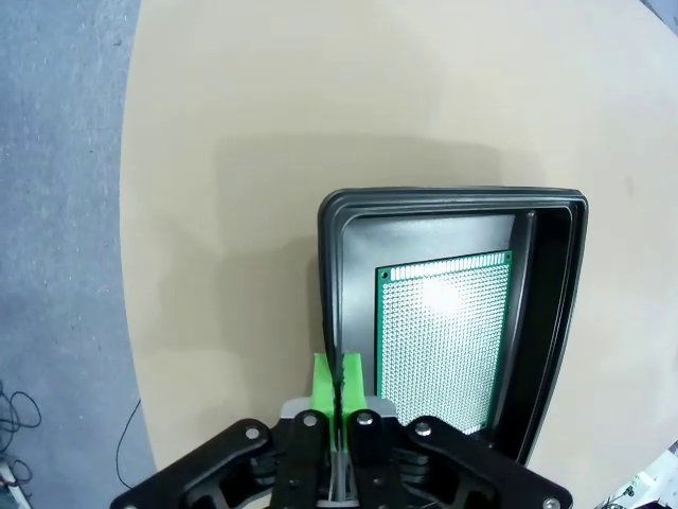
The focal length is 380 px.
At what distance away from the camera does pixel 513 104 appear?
18.5 cm

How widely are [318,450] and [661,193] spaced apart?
351mm

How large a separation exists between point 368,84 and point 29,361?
1287 mm

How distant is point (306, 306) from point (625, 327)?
0.28 meters

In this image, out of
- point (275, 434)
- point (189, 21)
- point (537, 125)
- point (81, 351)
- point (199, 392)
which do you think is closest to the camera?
point (275, 434)

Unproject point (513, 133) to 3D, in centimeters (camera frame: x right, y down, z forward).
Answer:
(9.6, -7.0, 18.8)

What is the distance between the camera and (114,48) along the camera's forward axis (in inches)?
31.09

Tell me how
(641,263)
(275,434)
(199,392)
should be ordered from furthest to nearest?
1. (641,263)
2. (199,392)
3. (275,434)

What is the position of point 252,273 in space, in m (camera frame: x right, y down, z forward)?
(-0.038, 0.006, 0.163)

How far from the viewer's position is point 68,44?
2.423 ft

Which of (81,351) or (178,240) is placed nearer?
(178,240)

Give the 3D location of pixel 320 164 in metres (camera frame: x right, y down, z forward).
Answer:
(-0.008, -0.041, 0.162)

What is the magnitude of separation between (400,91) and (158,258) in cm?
13.2

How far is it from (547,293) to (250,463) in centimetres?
15.1

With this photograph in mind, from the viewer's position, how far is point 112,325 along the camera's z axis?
3.116 ft

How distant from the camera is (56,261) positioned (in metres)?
0.86

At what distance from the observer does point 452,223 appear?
15.8 centimetres

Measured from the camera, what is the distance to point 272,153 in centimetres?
15.5

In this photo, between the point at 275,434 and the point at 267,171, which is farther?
the point at 267,171

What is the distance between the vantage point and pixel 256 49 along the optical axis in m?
0.14

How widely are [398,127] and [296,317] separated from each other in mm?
100

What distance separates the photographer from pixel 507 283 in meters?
0.17

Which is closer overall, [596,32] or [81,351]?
[596,32]
